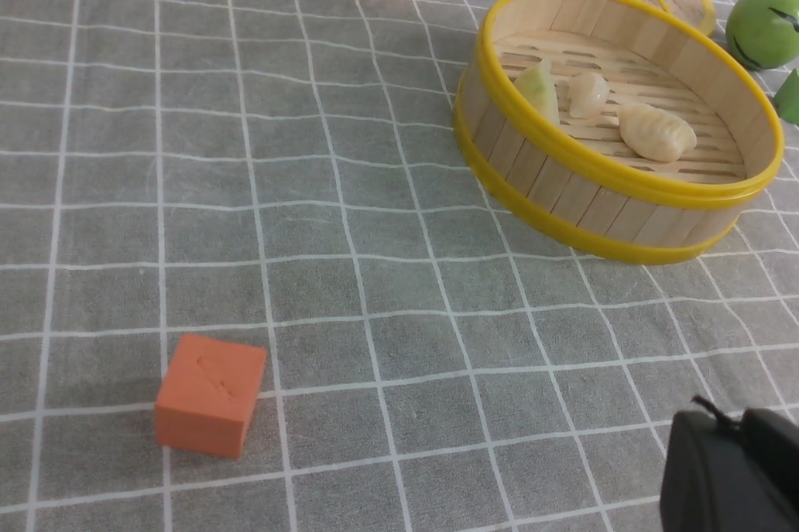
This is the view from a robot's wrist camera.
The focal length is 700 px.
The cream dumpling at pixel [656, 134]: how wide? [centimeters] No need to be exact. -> 4 centimeters.
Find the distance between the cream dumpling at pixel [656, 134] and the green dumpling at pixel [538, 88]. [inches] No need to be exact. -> 3 inches.
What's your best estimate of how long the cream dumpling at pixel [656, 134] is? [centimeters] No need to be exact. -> 6 centimeters.
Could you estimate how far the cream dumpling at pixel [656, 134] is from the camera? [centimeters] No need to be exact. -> 48 centimeters.
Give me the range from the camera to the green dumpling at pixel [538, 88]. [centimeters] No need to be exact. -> 47 centimeters.
